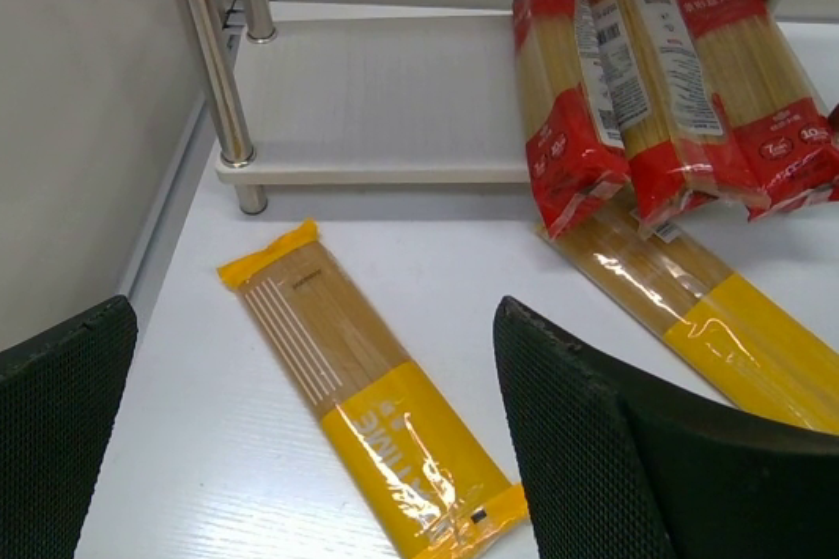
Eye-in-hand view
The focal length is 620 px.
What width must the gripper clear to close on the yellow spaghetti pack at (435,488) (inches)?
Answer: Edge to edge, the yellow spaghetti pack at (435,488) spans 3.2 inches.
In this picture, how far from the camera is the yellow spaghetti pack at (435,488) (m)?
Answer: Relative to the camera, the yellow spaghetti pack at (435,488) sits at a depth of 0.391 metres.
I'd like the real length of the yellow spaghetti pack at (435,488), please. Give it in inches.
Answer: The real-world length of the yellow spaghetti pack at (435,488) comes to approximately 10.8 inches.
